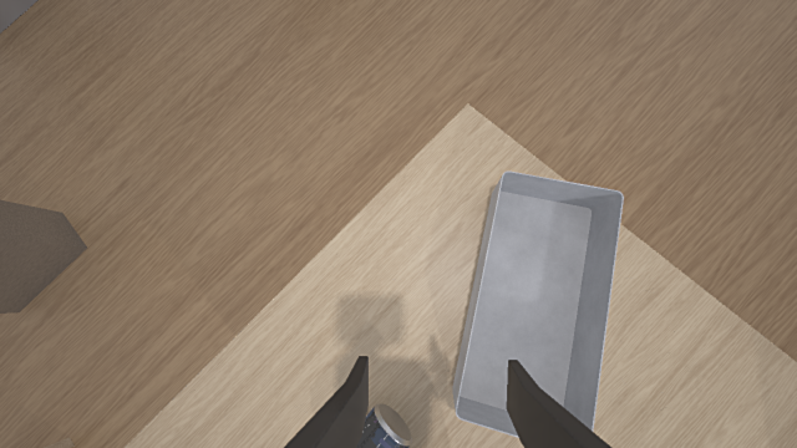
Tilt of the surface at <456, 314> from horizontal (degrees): 0
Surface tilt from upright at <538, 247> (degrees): 90
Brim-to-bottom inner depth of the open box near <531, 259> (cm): 8.3
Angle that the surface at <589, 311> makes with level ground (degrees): 90
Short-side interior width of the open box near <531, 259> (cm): 14.8
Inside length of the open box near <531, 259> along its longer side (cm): 31.3
